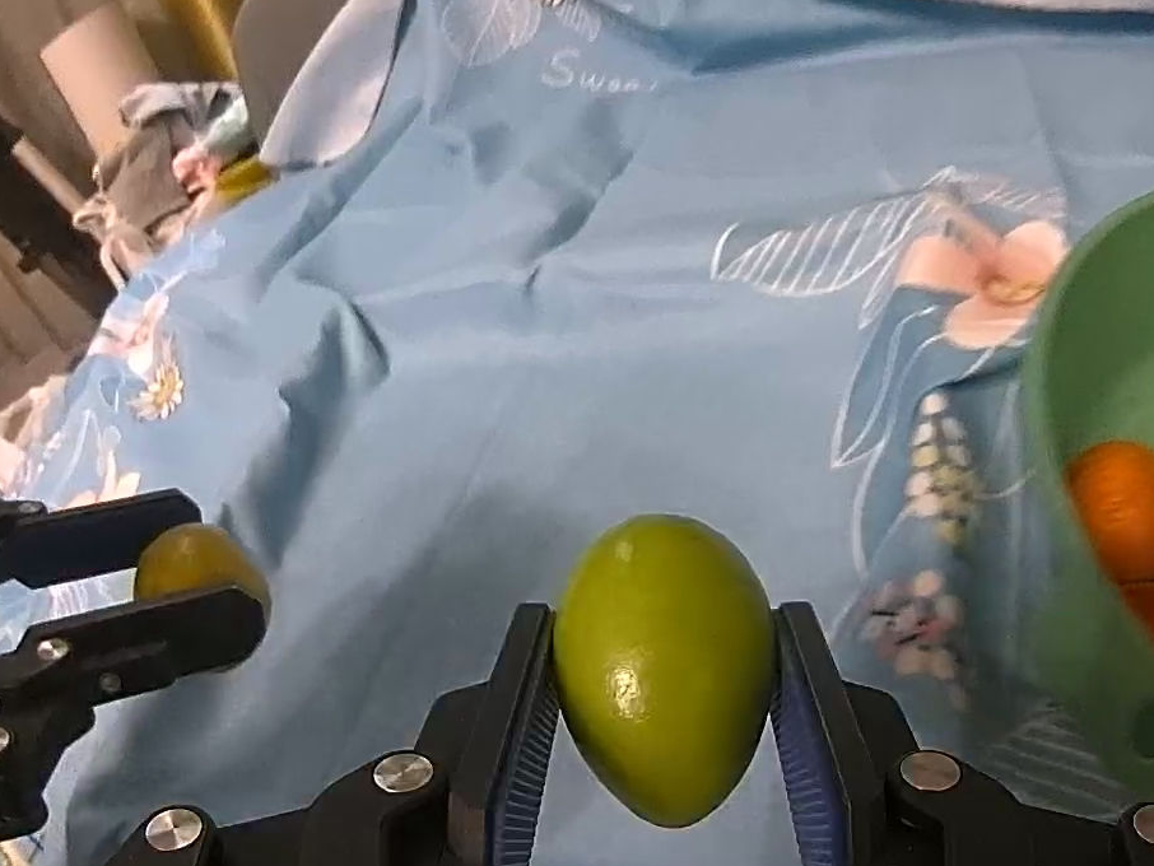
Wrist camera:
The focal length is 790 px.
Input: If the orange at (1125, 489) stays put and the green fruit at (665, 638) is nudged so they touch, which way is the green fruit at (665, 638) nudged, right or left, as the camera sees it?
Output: Right
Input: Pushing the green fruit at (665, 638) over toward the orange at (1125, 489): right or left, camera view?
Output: Right
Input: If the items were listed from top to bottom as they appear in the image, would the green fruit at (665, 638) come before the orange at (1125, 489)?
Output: No
